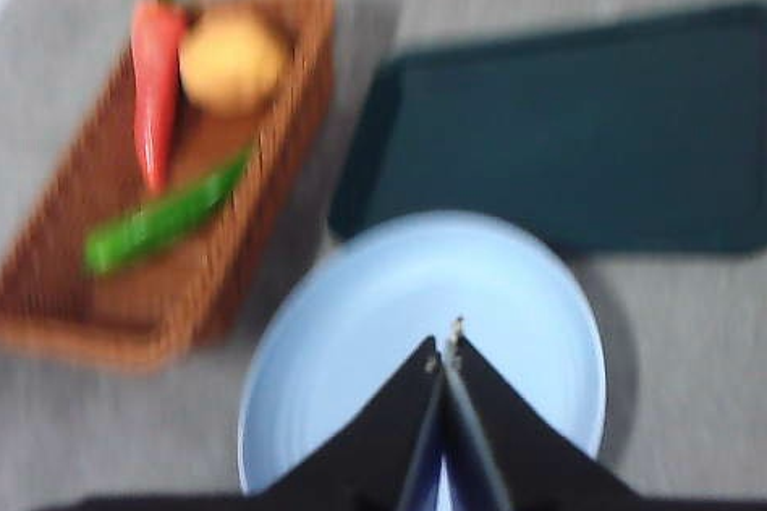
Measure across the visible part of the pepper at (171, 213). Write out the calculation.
Physical size ≈ 3.1 cm
Edges: (163, 197), (184, 236)
Size in the image = √((184 − 163)² + (236 − 197)²) = 44 px
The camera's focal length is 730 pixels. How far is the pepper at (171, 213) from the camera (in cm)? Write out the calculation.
Depth = focal length × physical size ÷ size in the image = 730 × 3.1 ÷ 44 = 51.4 cm
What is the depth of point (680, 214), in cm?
37.3
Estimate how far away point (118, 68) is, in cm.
55.9
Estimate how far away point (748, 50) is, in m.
0.401
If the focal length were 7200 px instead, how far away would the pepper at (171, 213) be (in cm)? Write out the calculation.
Depth = focal length × physical size ÷ size in the image = 7200 × 3.1 ÷ 44 = 507.3 cm
